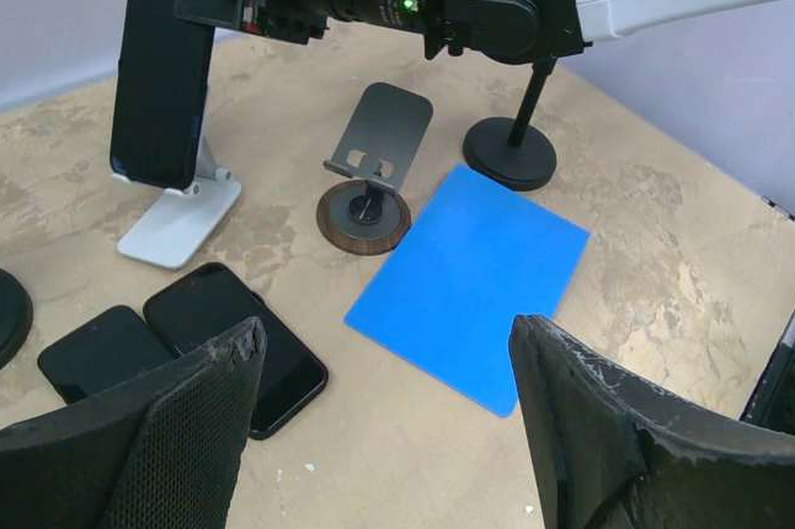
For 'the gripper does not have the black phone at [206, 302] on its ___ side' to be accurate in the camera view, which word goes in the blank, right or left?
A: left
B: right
B

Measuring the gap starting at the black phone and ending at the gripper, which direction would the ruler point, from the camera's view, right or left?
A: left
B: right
B

